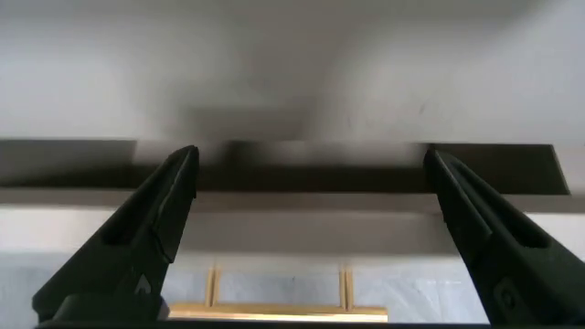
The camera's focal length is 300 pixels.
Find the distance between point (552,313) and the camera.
6.4 cm
